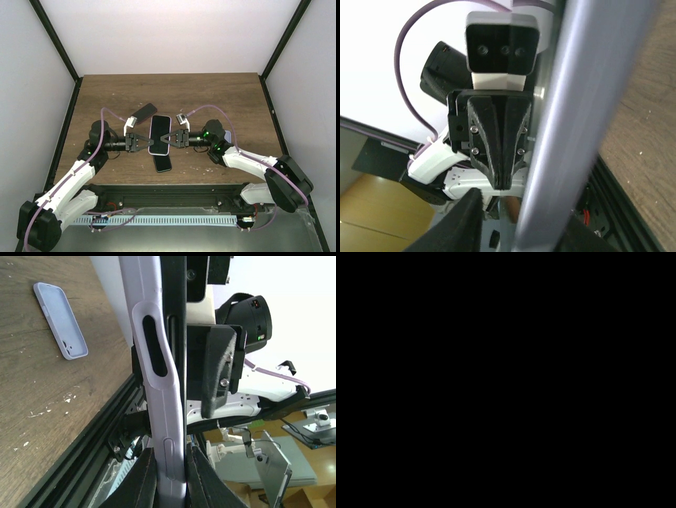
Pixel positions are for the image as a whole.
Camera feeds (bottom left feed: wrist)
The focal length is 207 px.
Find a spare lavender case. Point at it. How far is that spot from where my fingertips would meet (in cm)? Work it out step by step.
Where the fingertips would meet: pixel (171, 458), depth: about 9.5 cm
Spare lavender case: pixel (59, 320), depth: about 41.5 cm
Forward = object depth - fingertip depth = 41.5 - 9.5 = 32.0 cm
Right of the fingertips: about -22.6 cm
Down from the fingertips: about -16.4 cm
Straight-line distance = sqrt(forward^2 + right^2 + down^2) = sqrt(32.0^2 + (-22.6)^2 + (-16.4)^2) = 42.5 cm
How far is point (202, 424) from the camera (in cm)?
80.9
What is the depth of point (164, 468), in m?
0.070
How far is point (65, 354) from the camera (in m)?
0.400
